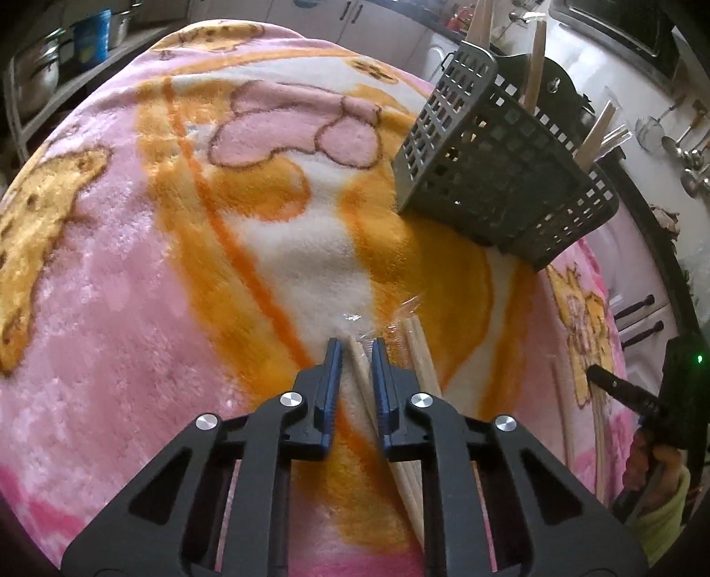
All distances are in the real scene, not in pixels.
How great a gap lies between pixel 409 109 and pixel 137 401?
1.246 feet

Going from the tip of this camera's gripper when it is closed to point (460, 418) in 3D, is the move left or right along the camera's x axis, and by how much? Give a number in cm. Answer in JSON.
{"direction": "right", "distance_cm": 3.1}

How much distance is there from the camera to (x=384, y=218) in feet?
0.56

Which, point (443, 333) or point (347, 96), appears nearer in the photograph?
point (443, 333)

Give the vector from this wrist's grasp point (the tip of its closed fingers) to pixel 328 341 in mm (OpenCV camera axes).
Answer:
(-11, -9, -11)

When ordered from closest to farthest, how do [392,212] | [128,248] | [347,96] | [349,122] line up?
[128,248] < [392,212] < [349,122] < [347,96]

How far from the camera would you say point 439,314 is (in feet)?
0.50

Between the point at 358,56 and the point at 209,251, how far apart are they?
1.558 feet

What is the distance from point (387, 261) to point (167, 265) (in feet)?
0.38

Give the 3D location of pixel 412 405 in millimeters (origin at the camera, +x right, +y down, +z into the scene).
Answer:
(17, 37, 76)

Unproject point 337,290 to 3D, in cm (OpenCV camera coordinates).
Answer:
(-0.9, 0.4, 13.5)

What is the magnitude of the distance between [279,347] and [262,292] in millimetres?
26

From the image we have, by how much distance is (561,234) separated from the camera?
0.632ft

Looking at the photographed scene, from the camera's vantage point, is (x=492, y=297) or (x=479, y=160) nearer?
(x=479, y=160)

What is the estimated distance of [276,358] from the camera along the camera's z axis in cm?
10.8

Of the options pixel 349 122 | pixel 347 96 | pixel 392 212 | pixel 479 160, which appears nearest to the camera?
pixel 479 160

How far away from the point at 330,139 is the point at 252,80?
115 millimetres

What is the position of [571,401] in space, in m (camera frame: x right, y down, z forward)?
(0.199, 0.109, 0.175)

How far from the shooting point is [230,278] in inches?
4.55

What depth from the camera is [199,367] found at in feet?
0.31

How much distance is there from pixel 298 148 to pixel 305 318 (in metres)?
0.12

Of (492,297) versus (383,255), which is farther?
(492,297)

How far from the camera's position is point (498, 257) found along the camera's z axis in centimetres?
21.0

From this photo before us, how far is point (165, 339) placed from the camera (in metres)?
0.09

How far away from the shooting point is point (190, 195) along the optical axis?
125mm

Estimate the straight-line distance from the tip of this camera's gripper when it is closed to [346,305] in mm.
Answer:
25

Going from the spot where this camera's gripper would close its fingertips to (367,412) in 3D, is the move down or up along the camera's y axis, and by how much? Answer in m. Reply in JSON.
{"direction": "down", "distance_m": 0.022}
